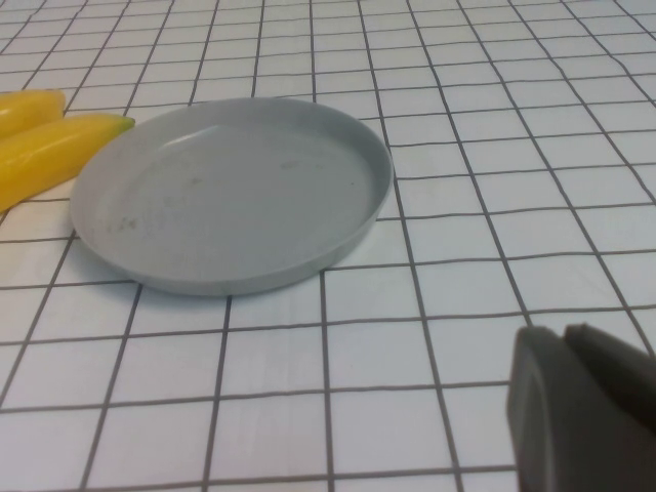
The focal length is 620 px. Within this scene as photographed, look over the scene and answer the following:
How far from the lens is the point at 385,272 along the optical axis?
0.33 metres

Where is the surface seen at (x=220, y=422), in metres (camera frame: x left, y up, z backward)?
(0.045, -0.069, -0.265)

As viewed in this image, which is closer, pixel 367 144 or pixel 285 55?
pixel 367 144

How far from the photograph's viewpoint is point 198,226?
1.202ft

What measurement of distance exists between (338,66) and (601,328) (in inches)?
13.18

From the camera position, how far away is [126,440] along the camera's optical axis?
26.1cm

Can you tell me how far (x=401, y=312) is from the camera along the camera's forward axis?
307mm

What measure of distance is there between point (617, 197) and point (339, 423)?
8.83 inches

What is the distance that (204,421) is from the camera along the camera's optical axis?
0.27 metres

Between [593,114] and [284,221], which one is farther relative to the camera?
[593,114]

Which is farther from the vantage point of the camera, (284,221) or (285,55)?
(285,55)

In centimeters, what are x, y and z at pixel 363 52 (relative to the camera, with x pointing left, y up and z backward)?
(-3.3, 18.3, -55.4)

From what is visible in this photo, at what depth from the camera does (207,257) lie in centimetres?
34.4

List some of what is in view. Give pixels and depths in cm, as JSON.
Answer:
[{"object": "grey plate", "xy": [237, 189], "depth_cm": 39.4}]

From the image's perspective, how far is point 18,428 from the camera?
26.9 cm

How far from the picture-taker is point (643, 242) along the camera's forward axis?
337 millimetres

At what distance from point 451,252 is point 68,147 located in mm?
247

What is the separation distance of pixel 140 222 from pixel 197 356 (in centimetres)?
11.5
